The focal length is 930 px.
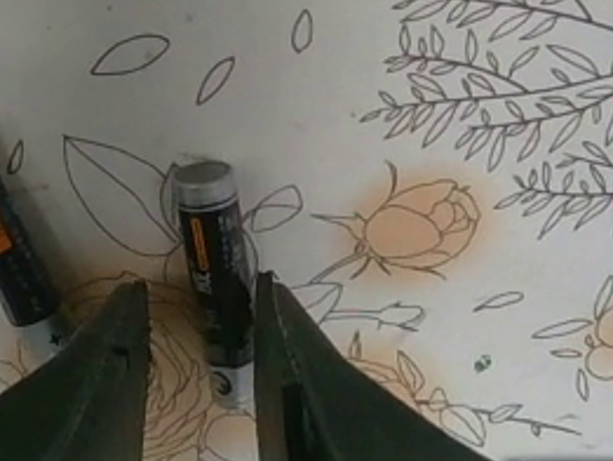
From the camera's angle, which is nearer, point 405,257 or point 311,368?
point 311,368

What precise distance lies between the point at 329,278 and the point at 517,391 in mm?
44

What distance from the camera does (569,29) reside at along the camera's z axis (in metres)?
0.15

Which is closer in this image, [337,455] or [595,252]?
[337,455]

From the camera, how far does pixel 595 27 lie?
146mm

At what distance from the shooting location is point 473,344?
169 mm

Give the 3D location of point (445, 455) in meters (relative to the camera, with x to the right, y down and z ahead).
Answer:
(0.012, 0.020, 0.084)

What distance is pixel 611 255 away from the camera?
166 millimetres

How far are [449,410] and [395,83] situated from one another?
0.212 ft

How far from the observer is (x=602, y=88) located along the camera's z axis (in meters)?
0.15

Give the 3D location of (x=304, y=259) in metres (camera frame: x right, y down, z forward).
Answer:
(-0.001, 0.005, 0.156)

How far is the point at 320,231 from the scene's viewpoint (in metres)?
0.15

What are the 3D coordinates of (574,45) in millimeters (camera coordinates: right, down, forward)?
(41, -29, 147)

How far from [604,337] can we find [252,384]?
0.06 metres

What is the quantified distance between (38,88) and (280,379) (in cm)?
6.2

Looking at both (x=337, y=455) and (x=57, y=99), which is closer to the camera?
(x=337, y=455)

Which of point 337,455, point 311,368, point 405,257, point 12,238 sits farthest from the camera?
point 405,257

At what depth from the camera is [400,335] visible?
0.17 m

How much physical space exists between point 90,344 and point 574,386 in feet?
0.33

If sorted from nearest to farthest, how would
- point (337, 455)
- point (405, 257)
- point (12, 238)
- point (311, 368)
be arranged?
point (337, 455)
point (311, 368)
point (12, 238)
point (405, 257)

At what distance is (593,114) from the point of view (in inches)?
6.02

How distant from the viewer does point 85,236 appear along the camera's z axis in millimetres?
148

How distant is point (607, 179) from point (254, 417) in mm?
73
